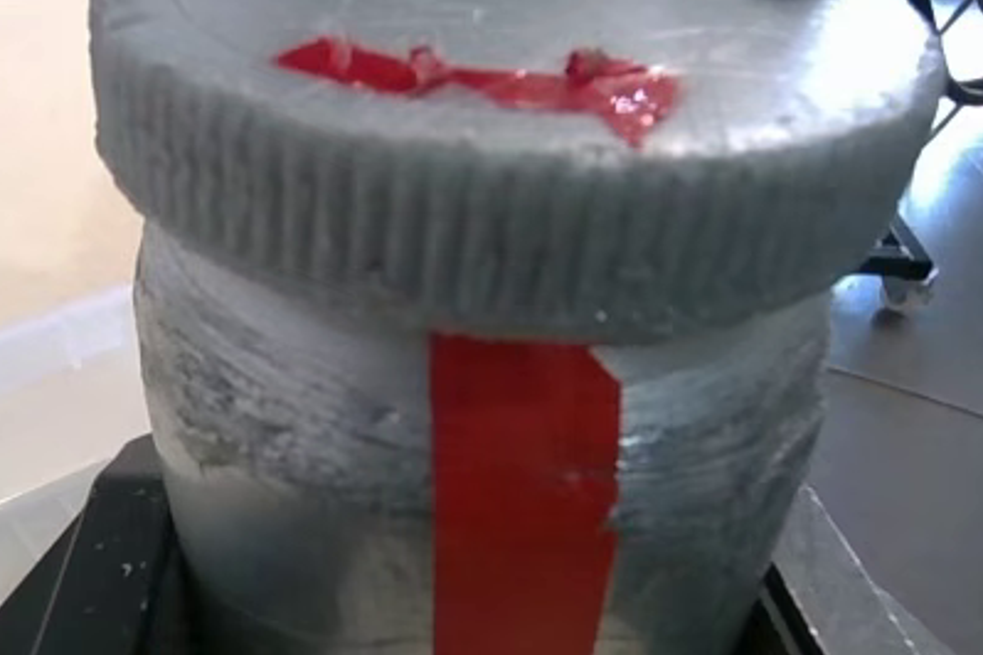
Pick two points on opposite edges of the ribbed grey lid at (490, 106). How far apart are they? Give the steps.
Physical size: about 4.7 cm
Edge pixels: (95, 63), (915, 154)
Apparent size = sqrt((915 - 95)^2 + (154 - 63)^2) = 825 px
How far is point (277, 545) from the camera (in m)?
0.059
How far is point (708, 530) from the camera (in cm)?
5.7
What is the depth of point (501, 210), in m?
0.049
